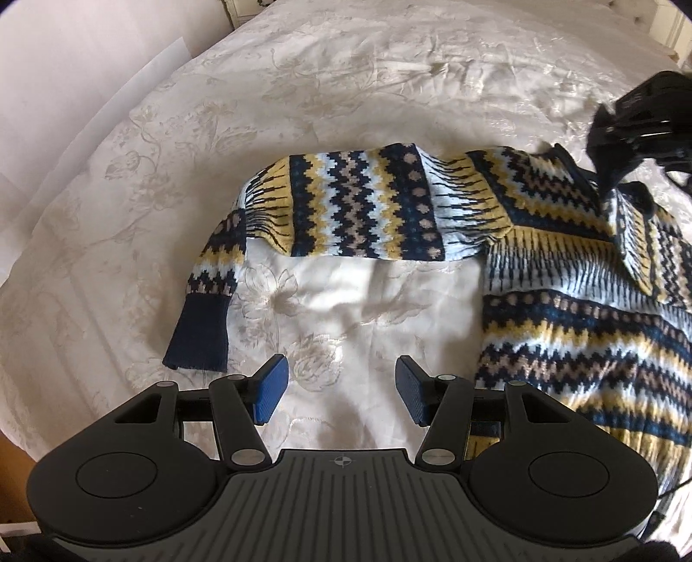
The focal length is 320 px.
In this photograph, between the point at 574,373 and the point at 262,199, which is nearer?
the point at 574,373

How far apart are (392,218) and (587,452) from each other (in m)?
0.268

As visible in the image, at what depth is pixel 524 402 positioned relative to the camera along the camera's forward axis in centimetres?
8.1

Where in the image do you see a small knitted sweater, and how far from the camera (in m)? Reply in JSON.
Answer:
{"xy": [562, 276], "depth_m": 0.260}

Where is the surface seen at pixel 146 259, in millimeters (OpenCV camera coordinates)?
(-204, -30, 293)

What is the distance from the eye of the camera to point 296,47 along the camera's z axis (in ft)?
1.471

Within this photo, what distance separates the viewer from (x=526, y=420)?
2.67 inches

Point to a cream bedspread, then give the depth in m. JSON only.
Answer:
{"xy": [346, 87], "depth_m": 0.392}

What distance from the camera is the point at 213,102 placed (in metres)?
0.381

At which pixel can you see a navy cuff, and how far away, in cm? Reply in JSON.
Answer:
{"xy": [199, 337], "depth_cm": 24.3}

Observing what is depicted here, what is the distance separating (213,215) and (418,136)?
0.821 ft

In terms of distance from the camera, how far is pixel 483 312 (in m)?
0.270

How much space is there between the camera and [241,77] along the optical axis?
410mm

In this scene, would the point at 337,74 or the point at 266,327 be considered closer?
the point at 266,327

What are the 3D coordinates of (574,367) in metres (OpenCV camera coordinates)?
(0.216, 0.074, 0.235)

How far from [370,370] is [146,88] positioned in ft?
4.281

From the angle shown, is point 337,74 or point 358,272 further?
point 337,74

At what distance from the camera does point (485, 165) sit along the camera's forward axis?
0.321 metres

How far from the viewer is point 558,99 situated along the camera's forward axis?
1.274 ft

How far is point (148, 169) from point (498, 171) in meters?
0.424
